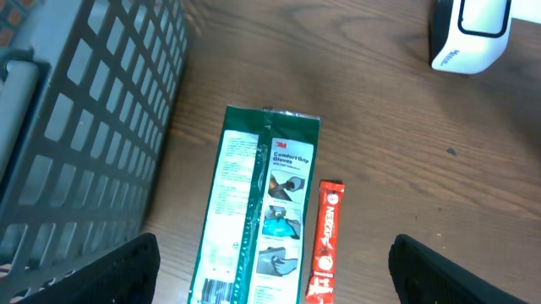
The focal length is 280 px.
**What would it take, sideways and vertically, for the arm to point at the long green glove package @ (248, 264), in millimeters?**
I'd say 29 millimeters left and 204 millimeters down.

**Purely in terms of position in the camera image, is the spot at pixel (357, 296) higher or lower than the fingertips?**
In the camera image, the spot at pixel (357, 296) appears lower than the fingertips.

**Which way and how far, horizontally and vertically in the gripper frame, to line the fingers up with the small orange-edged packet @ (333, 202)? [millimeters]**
You'd move 83 millimeters right and 153 millimeters down.

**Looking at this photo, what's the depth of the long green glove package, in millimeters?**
It's 342 millimeters away.

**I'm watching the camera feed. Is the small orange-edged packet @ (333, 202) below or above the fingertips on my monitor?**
The small orange-edged packet @ (333, 202) appears above the fingertips in the photo.

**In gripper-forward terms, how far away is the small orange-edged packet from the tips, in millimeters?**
234 millimeters.

